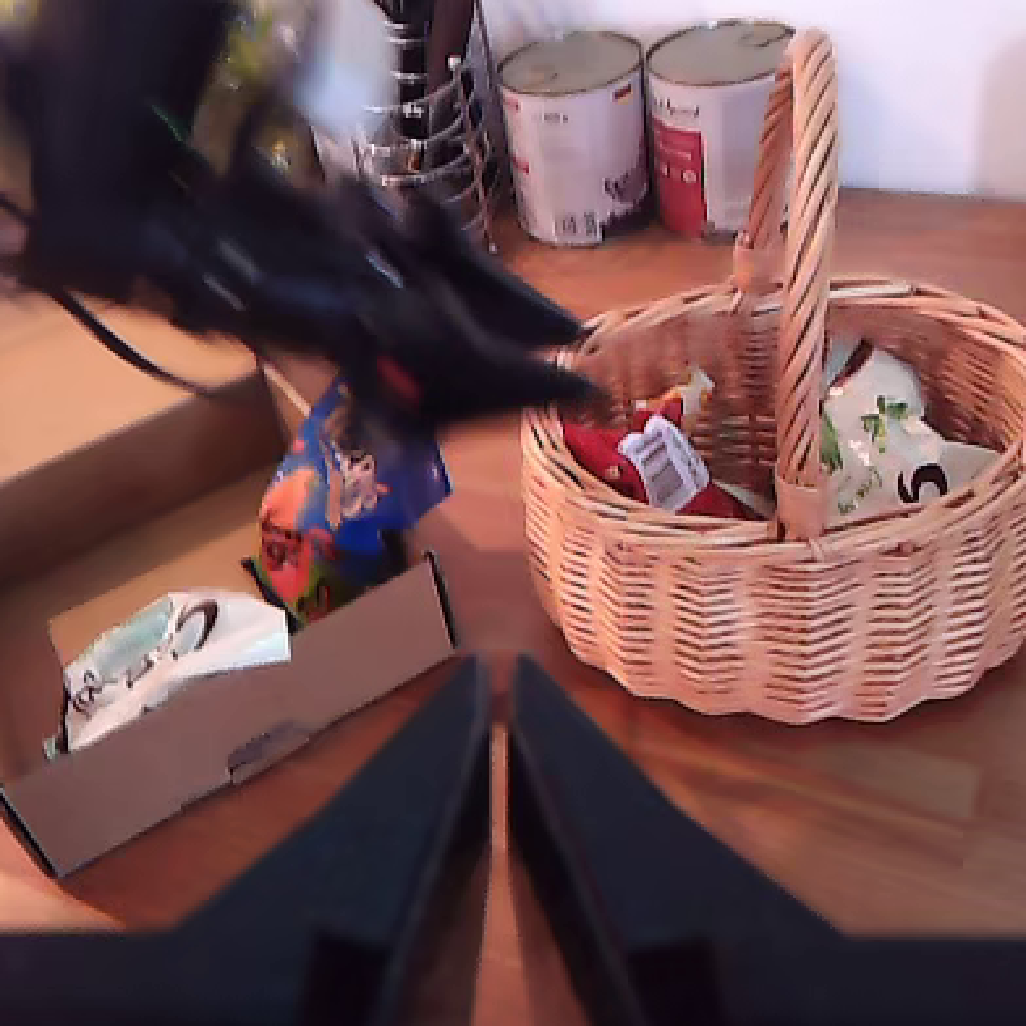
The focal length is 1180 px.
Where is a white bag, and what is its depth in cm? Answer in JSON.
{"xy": [168, 660], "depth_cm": 47.9}
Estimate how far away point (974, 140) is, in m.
0.790
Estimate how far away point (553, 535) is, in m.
0.491
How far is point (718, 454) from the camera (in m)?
0.596
